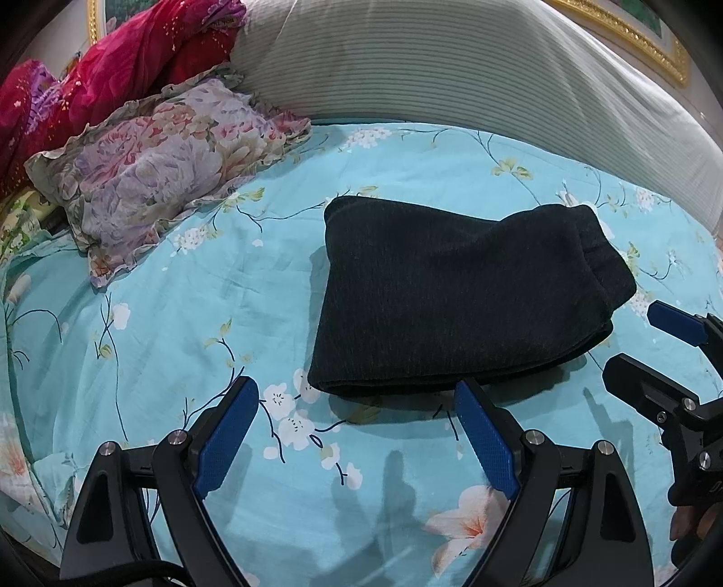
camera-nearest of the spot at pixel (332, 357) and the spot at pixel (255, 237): the spot at pixel (332, 357)
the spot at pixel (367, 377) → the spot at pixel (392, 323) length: 3.7 centimetres
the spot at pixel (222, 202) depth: 35.7 centimetres
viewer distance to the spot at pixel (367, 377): 15.8 centimetres
